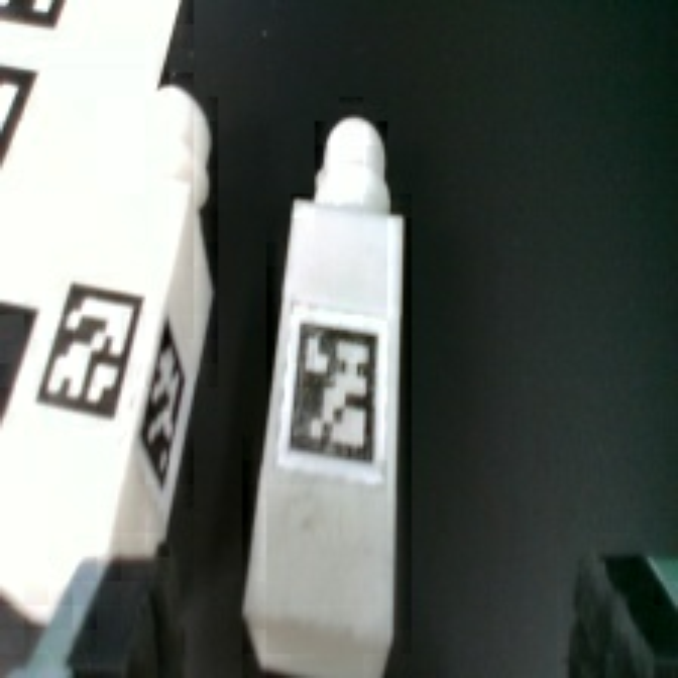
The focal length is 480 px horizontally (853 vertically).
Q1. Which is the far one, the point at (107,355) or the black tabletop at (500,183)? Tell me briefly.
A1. The black tabletop at (500,183) is deeper.

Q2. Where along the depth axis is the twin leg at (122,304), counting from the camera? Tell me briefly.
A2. Close to 4.5 in.

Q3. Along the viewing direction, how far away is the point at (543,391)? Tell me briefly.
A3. Around 5.7 in.

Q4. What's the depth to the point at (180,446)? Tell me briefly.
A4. Roughly 5.2 in from the viewpoint.

